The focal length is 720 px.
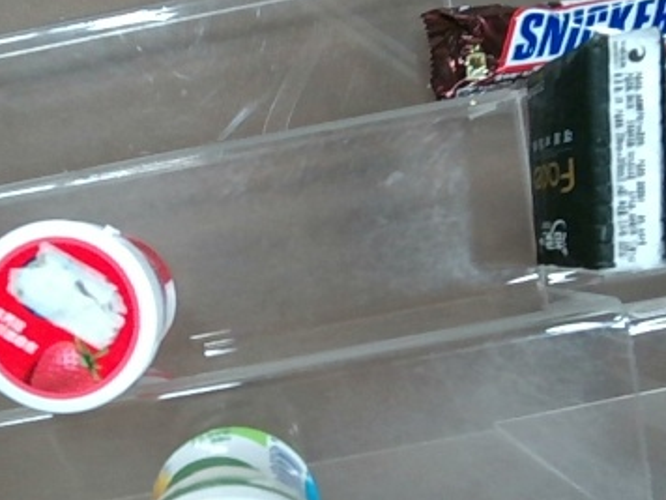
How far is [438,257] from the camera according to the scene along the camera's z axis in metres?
0.324

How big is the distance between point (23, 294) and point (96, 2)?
0.223 metres

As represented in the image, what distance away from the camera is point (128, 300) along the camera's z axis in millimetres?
194

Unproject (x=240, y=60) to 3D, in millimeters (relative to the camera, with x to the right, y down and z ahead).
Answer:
(-48, -95, 371)

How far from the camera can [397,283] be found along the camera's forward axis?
327 millimetres

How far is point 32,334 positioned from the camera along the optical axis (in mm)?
189

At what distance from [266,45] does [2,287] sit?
0.223 metres

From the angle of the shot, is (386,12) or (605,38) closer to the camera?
(605,38)

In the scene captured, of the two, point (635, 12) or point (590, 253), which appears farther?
point (635, 12)

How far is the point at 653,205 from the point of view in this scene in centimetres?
24.5

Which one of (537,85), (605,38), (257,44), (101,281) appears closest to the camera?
(101,281)

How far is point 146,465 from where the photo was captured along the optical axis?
21.7 cm

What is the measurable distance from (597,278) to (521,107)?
7.9 cm

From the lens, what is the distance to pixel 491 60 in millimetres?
347

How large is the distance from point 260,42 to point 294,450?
0.226 metres

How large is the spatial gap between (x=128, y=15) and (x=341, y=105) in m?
0.116

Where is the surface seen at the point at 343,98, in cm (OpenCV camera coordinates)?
(0.4, -7.6, 37.8)

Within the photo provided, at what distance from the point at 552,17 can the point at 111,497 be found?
27.3 centimetres

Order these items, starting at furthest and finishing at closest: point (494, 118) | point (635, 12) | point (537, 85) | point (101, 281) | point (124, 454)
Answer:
point (635, 12)
point (494, 118)
point (537, 85)
point (124, 454)
point (101, 281)

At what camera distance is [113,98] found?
362 millimetres

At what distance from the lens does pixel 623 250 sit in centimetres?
24.4

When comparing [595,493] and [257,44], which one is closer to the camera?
[595,493]

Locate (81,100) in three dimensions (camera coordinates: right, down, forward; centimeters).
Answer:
(-12.7, -7.6, 36.0)
